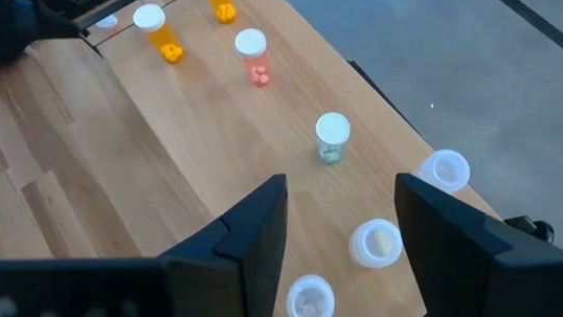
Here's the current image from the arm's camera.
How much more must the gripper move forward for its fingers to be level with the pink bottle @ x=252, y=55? Approx. 198 mm
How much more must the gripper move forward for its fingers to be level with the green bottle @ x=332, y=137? Approx. 144 mm
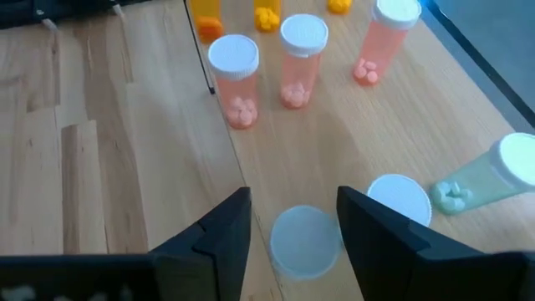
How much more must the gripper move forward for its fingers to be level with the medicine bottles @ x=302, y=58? Approx. 64 mm
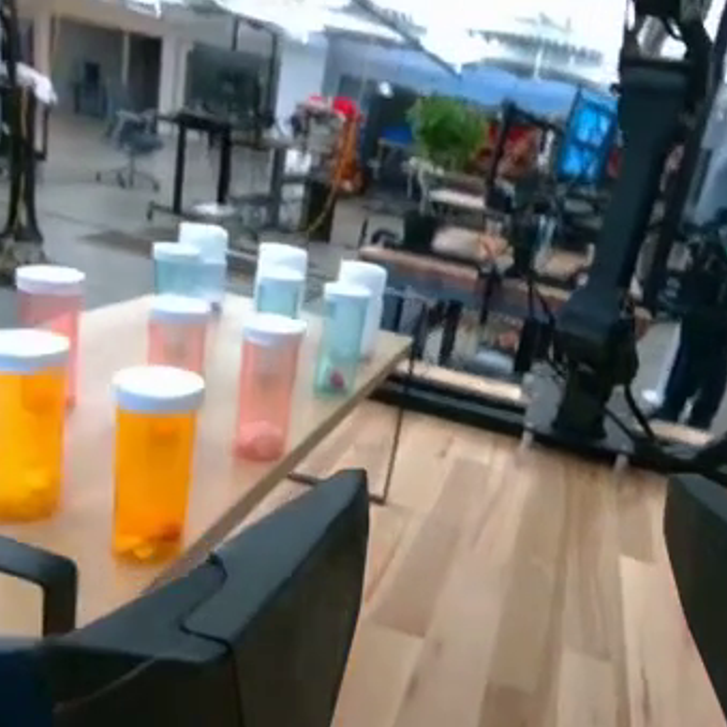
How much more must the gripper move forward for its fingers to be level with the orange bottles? Approx. 110 mm
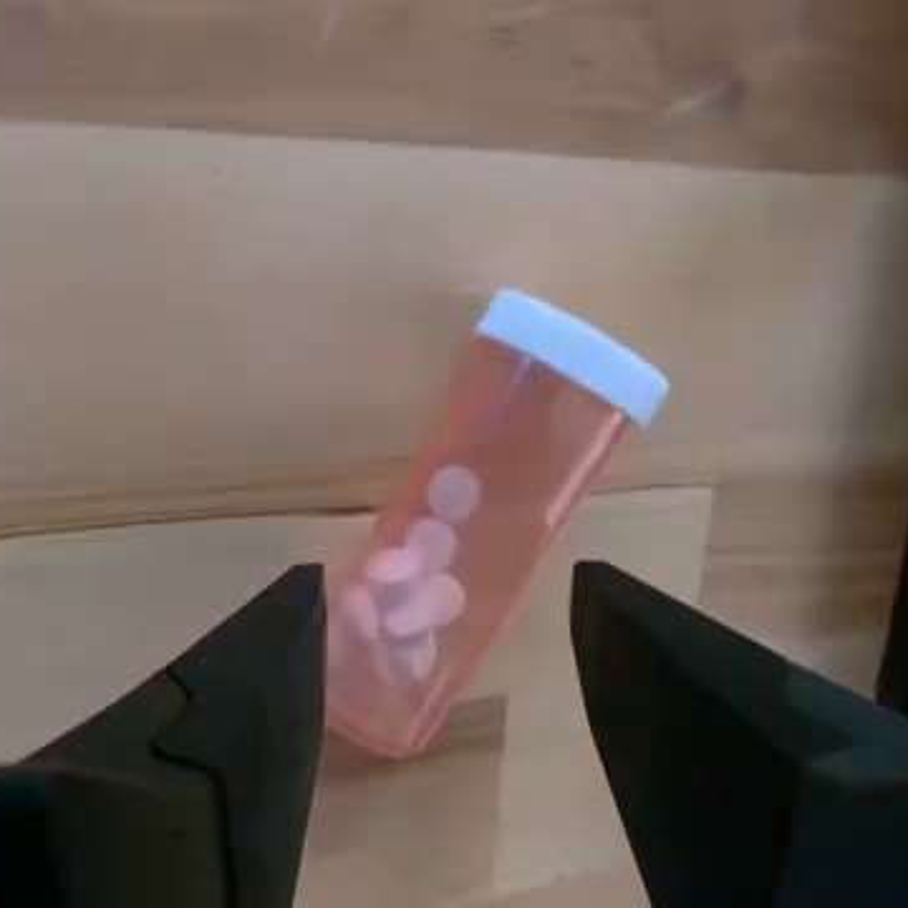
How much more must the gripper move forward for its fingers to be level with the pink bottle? Approx. 13 mm
